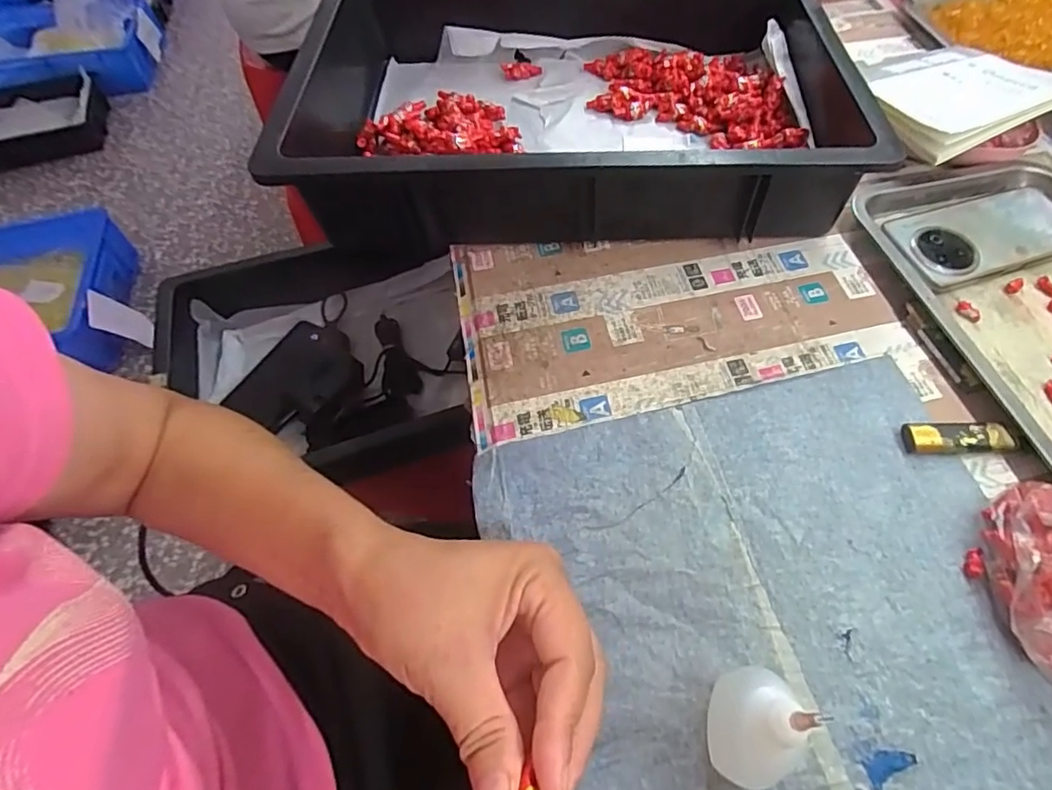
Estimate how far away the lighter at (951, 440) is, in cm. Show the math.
Opposite edges: (901, 438), (1015, 439)
True size ≈ 7.4 cm
Size in pixels = √((1015 − 901)² + (439 − 438)²) = 114 px
Focal length ≈ 570 px
Depth = focal length × true size / size in pixels = 570 × 7.4 / 114 = 37.0 cm
